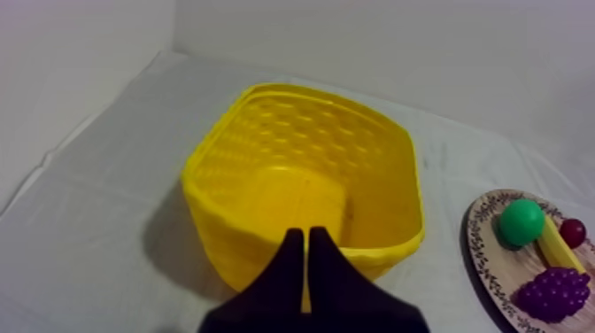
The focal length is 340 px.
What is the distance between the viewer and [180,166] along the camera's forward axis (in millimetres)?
417

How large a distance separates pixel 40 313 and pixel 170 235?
161 mm

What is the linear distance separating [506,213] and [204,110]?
0.48 metres

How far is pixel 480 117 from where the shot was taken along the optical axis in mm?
687

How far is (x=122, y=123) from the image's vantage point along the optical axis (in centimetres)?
46.1

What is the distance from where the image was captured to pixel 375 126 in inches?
15.59

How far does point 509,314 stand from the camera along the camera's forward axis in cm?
30.8

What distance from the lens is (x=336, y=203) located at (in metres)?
0.42

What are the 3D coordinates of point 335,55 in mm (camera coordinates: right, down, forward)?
(76, -229, 662)

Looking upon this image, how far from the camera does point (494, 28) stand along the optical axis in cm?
57.5

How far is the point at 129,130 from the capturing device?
0.45 metres

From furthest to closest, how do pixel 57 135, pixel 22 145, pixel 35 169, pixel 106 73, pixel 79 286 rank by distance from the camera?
pixel 106 73, pixel 57 135, pixel 35 169, pixel 22 145, pixel 79 286

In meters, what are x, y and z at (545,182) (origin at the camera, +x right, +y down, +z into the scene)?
(0.525, 0.029, 0.585)

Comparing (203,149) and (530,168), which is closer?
(203,149)

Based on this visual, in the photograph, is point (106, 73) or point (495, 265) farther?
point (106, 73)

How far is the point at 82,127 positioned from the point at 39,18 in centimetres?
18.9

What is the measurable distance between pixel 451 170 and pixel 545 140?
1.290ft
